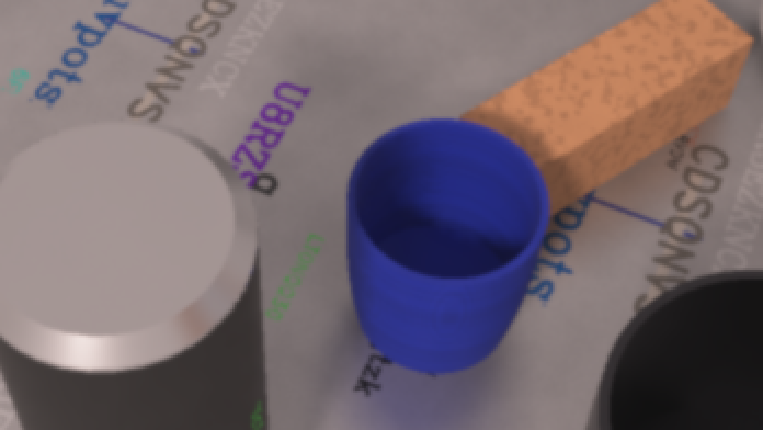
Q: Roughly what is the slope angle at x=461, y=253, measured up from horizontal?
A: 0 degrees
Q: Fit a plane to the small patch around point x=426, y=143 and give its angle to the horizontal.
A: 90 degrees
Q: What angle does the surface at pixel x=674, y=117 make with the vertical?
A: 0 degrees
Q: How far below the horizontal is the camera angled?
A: 56 degrees
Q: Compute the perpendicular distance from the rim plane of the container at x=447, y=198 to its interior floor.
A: 0.045 m
